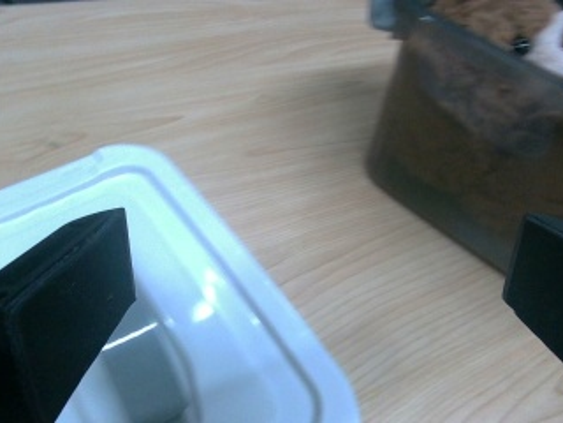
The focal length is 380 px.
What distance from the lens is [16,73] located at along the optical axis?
311mm

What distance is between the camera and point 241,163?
0.28m

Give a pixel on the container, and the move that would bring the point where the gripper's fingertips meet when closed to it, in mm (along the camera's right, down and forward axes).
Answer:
[475,168], offset (103, -33, 108)

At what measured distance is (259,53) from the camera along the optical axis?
0.37m

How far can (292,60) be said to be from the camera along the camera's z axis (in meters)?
0.37

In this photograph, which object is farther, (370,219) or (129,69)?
(129,69)

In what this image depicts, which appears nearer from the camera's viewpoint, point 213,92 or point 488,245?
point 488,245

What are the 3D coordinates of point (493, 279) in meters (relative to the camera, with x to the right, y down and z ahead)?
(0.142, 0.045, 0.253)

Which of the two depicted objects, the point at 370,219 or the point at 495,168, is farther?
the point at 370,219

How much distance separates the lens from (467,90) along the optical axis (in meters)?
0.20

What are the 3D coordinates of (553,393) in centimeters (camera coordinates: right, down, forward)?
(15.3, 10.3, 21.3)

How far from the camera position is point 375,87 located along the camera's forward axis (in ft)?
1.20

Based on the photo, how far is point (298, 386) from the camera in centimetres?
19.4

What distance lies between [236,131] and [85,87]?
0.429ft

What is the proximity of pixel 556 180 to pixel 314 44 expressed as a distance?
0.28m

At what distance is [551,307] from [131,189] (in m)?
0.24

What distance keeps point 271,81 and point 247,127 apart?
0.225ft

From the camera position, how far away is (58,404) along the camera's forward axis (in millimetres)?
65

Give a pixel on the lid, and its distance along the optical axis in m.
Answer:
(219, 291), 0.222 m
